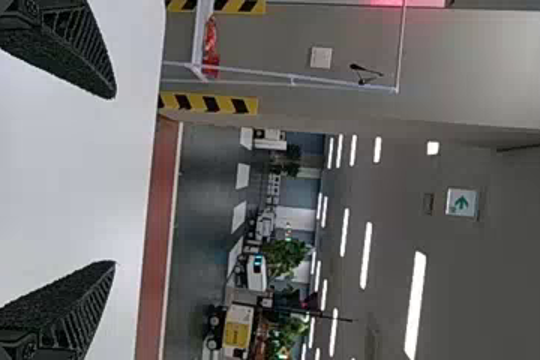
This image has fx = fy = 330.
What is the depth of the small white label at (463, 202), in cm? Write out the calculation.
Actual span ~ 24.0 cm
Edges: (448, 201), (478, 204)
Span in the image = sqrt((478 - 448)**2 + (204 - 201)**2) = 30 px
Distance from the camera = focal length * actual span / span in the image = 330 * 24.0 / 30 = 264.0 cm
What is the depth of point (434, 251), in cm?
353.3
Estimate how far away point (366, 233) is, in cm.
629.8
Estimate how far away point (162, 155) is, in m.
2.77
